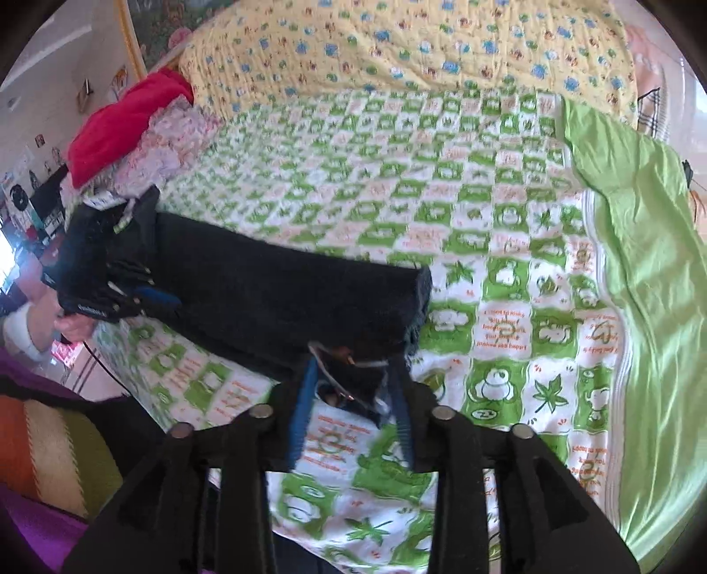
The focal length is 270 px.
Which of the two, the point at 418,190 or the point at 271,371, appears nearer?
the point at 271,371

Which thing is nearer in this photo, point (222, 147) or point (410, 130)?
point (410, 130)

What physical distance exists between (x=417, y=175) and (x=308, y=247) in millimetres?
180

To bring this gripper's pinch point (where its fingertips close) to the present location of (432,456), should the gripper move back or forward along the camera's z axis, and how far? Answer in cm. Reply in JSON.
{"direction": "back", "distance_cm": 6.6}

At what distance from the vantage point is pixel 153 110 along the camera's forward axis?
556mm

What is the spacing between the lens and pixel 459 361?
161 mm

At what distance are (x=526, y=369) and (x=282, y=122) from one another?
70.3cm

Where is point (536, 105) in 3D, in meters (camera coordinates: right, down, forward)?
(0.348, -0.349, 0.332)

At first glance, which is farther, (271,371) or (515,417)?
(271,371)

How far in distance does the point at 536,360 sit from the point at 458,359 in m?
0.06

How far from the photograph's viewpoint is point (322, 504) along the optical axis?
124 millimetres

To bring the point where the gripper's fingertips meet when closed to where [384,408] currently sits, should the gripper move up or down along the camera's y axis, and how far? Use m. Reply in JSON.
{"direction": "down", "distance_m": 0.030}

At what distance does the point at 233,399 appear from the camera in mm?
181

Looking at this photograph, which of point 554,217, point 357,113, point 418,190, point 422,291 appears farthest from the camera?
point 357,113

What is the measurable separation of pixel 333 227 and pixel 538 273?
0.708 ft

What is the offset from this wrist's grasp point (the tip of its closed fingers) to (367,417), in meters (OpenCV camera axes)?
(0.009, 0.039, 0.021)

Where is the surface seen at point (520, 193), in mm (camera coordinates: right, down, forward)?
(201, -116, 264)

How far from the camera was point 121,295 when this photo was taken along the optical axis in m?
0.20

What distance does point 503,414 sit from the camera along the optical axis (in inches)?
5.17

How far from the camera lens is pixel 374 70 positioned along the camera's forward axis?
0.47m

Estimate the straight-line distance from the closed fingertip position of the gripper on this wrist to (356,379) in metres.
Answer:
0.02

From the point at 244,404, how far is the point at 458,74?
2.200 ft

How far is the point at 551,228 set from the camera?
222 mm

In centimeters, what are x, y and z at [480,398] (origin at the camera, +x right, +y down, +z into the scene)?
(7.8, 6.5, 14.1)

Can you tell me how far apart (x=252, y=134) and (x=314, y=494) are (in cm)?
77.2

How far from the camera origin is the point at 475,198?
0.28m

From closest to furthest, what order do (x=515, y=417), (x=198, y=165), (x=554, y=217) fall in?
(x=515, y=417) < (x=554, y=217) < (x=198, y=165)
